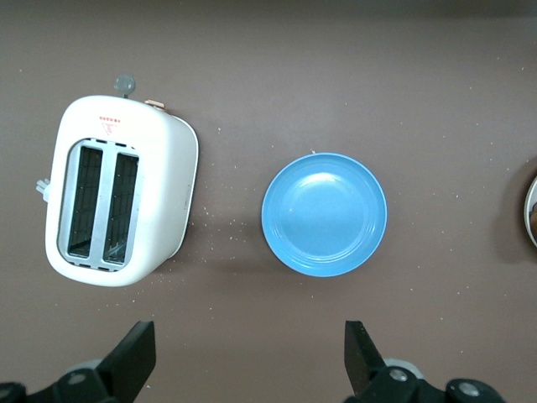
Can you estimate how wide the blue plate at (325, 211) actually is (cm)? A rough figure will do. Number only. 20
